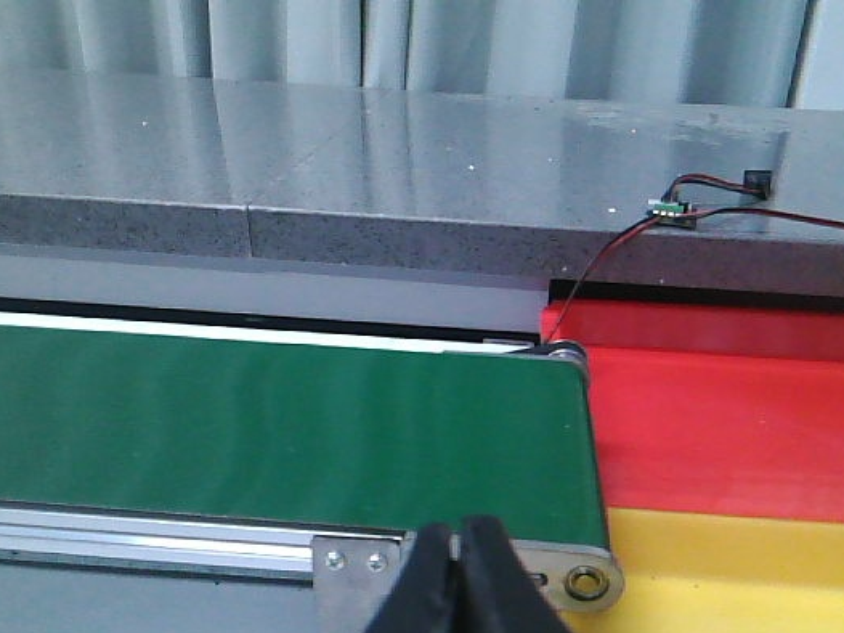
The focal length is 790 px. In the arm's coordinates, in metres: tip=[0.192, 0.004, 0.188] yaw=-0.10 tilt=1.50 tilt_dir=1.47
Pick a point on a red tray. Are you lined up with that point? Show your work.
Red tray: pixel (779, 424)
Where the gripper would land if it went straight down: below the image
Gap right in the image ~ 0.201 m
Gap up in the image ~ 0.350 m
Image right, in the arm's axes = (cos(yaw), sin(yaw)) = (cos(-0.10), sin(-0.10)) = (0.995, -0.100)
Image up, in the arm's axes = (-sin(yaw), cos(yaw)) = (0.100, 0.995)
Move = gap right * image right + gap up * image up = 0.201 * (0.995, -0.100) + 0.350 * (0.100, 0.995) = (0.235, 0.328) m
Goal = tip + move = (0.192, 0.004) + (0.235, 0.328) = (0.427, 0.332) m
Length of the move = sqrt(0.235**2 + 0.328**2) = 0.403 m
Lined up (within 0.02 m)? 0.403 >= 0.02, so no
